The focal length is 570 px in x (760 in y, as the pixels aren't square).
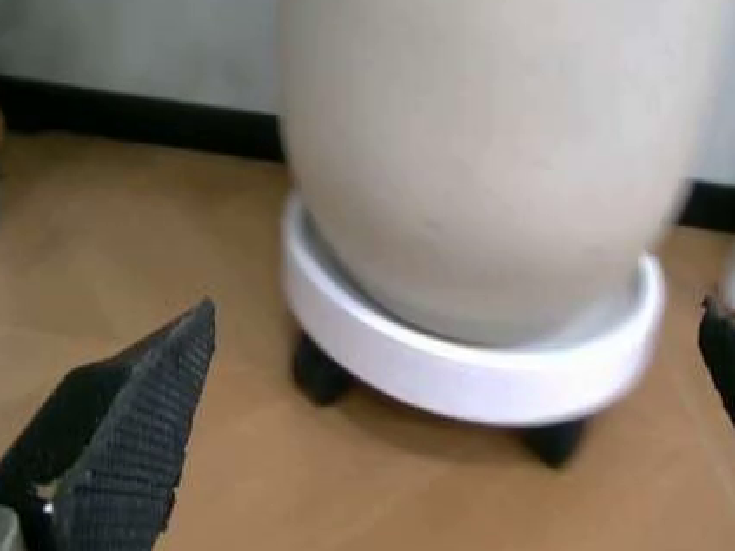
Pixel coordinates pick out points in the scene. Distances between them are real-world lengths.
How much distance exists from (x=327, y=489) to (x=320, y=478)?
0.037ft

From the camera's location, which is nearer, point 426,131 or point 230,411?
point 426,131

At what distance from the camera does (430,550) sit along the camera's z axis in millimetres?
444

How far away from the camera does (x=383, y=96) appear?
1.282 feet

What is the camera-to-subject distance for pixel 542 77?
355 mm

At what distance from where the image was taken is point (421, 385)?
1.495 ft

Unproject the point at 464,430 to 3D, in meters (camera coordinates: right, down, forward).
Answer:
(0.096, 0.114, 0.542)

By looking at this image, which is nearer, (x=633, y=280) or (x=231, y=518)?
(x=231, y=518)

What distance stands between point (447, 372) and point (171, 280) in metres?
0.395

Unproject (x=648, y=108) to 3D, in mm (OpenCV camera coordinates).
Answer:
(193, -86, 377)

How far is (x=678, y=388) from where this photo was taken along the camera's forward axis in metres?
0.611

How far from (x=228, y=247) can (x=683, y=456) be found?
22.47 inches

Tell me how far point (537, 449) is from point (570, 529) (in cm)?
6.9

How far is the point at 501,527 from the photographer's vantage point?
462mm

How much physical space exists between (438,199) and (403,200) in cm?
2.6

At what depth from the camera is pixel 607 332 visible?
48.2 centimetres

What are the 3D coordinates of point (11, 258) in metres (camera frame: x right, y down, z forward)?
(-0.435, -0.015, 0.709)

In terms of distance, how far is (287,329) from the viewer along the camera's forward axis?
641 mm

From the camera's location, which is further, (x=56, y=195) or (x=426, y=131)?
(x=56, y=195)

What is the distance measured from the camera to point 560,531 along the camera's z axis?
0.464 metres

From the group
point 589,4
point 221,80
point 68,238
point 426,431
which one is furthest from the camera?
point 221,80

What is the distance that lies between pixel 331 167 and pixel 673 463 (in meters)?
0.393

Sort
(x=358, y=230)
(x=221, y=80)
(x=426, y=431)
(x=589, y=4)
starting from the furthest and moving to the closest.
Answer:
1. (x=221, y=80)
2. (x=426, y=431)
3. (x=358, y=230)
4. (x=589, y=4)
